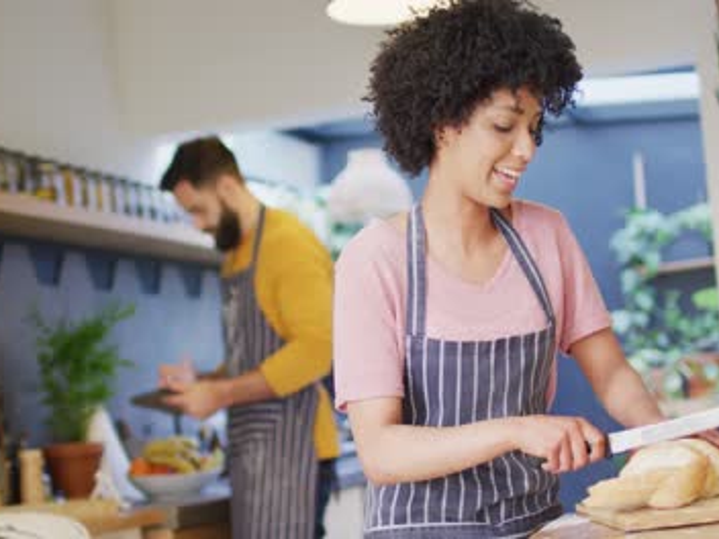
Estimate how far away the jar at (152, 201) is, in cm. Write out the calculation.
Edge pixels: (151, 185), (151, 220)
Physical size ≈ 11.4 cm
Size in the image = 220 - 185 = 35 px
Focal length ≈ 1340 px
Distance = focal length · physical size / size in the image = 1340 · 11.4 / 35 = 436.5 cm
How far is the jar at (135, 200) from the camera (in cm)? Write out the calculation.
Edge pixels: (134, 182), (138, 217)
Physical size ≈ 11.5 cm
Size in the image = √((138 - 134)² + (217 - 182)²) = 35 px
Distance = focal length · physical size / size in the image = 1340 · 11.5 / 35 = 440.3 cm
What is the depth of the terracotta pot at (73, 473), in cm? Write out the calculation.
Edge pixels: (44, 455), (102, 455)
Physical size ≈ 15.6 cm
Size in the image = 102 - 44 = 58 px
Distance = focal length · physical size / size in the image = 1340 · 15.6 / 58 = 360.4 cm
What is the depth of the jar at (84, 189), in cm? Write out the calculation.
Edge pixels: (83, 169), (85, 208)
Physical size ≈ 11.5 cm
Size in the image = √((85 - 83)² + (208 - 169)²) = 39 px
Distance = focal length · physical size / size in the image = 1340 · 11.5 / 39 = 395.1 cm
